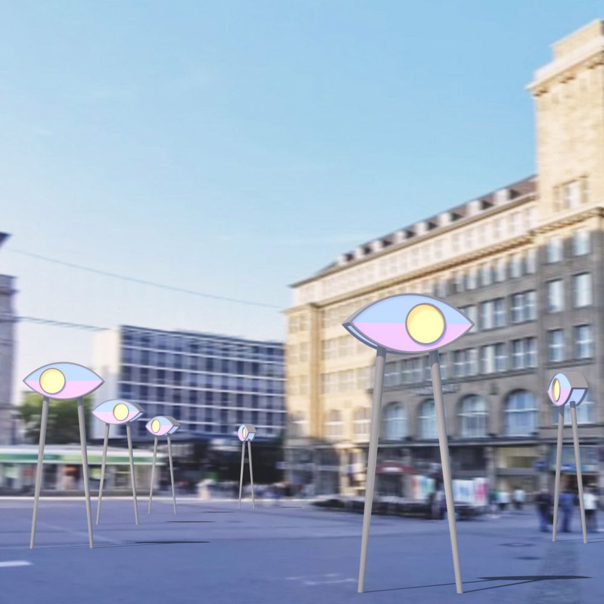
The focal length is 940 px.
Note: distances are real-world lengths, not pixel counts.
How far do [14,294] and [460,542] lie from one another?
59.0 metres

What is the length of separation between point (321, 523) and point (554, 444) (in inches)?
1226

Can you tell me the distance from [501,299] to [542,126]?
13417 millimetres

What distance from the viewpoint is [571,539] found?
26891mm

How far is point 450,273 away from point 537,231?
13.8 metres

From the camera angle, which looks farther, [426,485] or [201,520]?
[426,485]

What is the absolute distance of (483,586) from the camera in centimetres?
1511

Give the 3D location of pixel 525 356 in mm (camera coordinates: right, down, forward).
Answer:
(16209, 3959, 68250)

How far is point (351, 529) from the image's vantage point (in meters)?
31.4

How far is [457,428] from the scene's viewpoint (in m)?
74.1

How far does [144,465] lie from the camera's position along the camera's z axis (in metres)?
68.4

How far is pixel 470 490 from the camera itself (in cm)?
4709

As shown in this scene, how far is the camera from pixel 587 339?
60500mm

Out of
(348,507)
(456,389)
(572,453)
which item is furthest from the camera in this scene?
(456,389)

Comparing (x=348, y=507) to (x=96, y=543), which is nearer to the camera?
(x=96, y=543)

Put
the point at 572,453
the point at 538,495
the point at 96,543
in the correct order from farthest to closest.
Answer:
the point at 572,453 → the point at 538,495 → the point at 96,543

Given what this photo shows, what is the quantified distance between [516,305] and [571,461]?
564 inches

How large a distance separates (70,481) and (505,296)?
1345 inches

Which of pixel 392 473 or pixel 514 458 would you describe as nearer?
pixel 392 473

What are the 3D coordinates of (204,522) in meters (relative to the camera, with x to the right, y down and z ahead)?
(-3.50, 7.91, 33.84)

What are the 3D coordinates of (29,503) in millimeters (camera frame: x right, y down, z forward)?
(-14516, 10722, 50156)

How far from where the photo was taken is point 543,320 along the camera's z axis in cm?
6419

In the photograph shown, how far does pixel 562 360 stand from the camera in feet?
204
